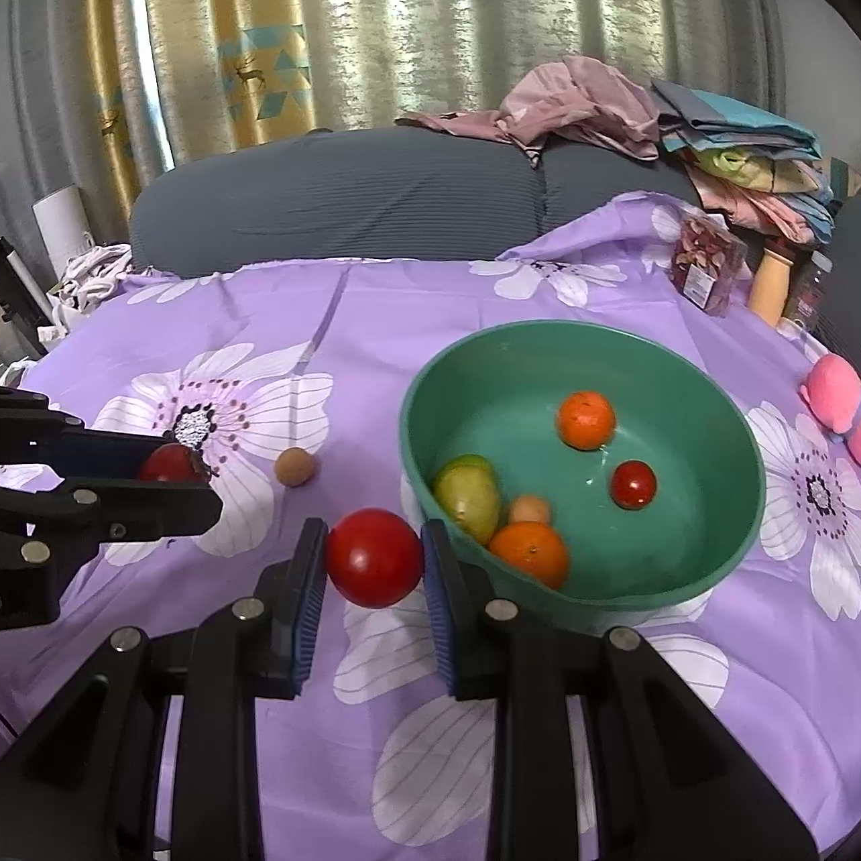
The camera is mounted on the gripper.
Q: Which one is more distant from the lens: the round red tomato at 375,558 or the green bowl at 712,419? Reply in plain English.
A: the green bowl
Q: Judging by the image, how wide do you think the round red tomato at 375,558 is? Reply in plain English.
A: Around 27 mm, I'd say.
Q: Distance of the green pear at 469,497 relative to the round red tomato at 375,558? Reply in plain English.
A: About 102 mm.
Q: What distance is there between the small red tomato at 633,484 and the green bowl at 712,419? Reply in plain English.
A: ~68 mm
